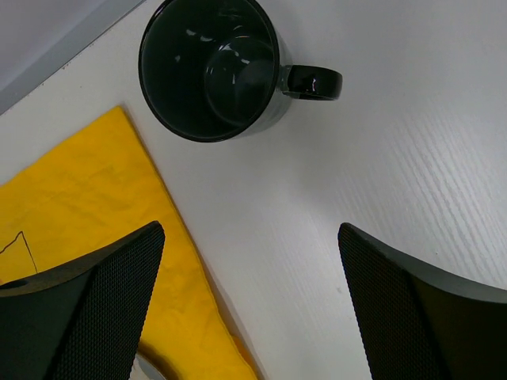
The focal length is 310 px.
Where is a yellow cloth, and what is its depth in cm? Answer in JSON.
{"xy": [96, 189], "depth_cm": 32.4}
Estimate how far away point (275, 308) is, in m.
0.291
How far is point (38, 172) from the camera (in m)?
0.343
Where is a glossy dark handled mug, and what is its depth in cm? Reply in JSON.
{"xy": [219, 77], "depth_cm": 26.2}
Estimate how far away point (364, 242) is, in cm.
11.4
